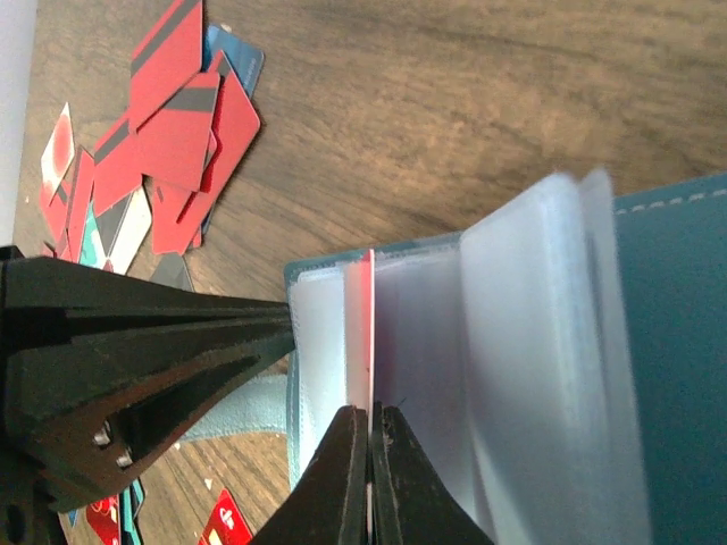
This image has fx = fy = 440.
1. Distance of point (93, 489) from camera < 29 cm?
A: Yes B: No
A
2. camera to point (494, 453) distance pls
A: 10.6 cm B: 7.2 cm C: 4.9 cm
A
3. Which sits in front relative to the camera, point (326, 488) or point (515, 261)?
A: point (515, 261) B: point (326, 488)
B
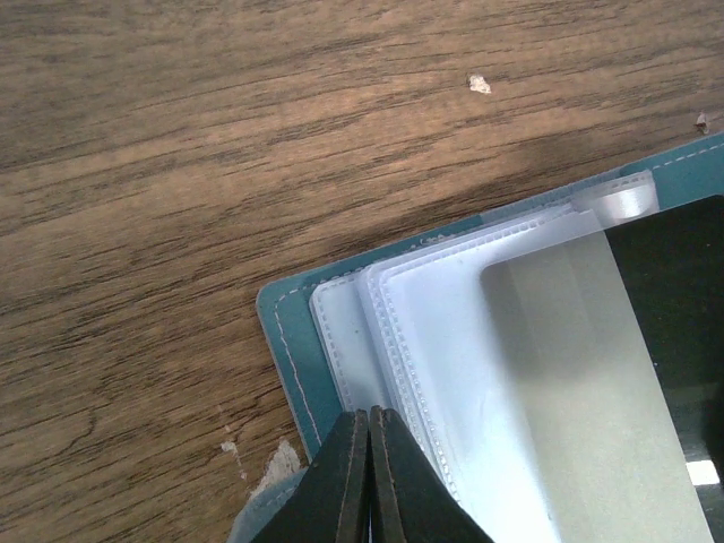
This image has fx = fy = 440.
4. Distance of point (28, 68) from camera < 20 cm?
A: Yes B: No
A
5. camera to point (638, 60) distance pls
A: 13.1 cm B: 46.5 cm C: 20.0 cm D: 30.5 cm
A
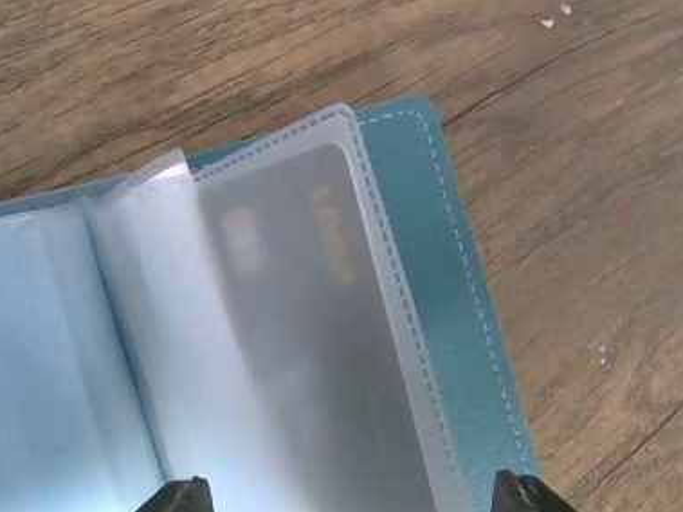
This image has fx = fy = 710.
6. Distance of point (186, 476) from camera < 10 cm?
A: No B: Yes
A
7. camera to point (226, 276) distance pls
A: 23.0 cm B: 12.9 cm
B
